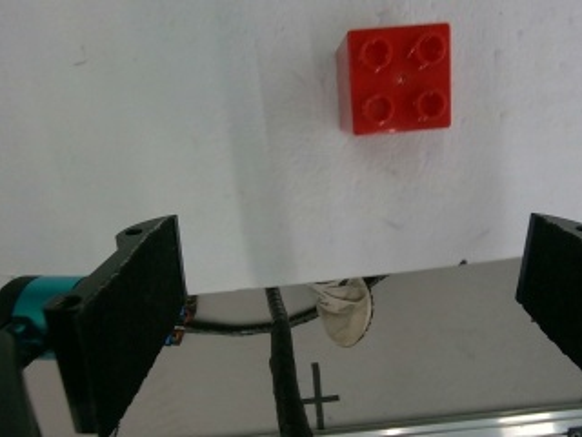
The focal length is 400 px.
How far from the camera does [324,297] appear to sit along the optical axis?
691 mm

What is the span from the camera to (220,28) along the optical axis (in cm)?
15.6

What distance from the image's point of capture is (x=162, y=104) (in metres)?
0.163

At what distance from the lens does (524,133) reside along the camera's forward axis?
0.542 ft

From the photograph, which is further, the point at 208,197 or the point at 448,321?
the point at 448,321

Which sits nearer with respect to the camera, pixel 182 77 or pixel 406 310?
pixel 182 77

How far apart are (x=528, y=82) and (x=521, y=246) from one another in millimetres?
73

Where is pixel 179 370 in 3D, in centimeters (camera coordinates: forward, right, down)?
(82.3, -22.9, 31.3)

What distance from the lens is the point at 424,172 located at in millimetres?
169

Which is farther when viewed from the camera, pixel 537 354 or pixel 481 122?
pixel 537 354

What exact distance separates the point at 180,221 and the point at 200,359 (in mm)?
712

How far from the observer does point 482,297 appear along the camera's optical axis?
76.2 cm

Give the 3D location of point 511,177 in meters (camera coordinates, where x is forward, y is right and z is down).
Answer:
(0.170, 0.098, -0.018)

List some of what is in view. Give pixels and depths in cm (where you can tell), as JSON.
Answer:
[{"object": "black cable", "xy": [286, 363]}, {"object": "red four-stud block", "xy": [397, 77], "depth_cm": 12.0}]

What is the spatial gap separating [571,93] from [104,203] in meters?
0.206

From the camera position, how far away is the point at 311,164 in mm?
169

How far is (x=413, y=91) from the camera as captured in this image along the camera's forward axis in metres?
0.121

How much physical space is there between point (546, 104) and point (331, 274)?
11.8cm
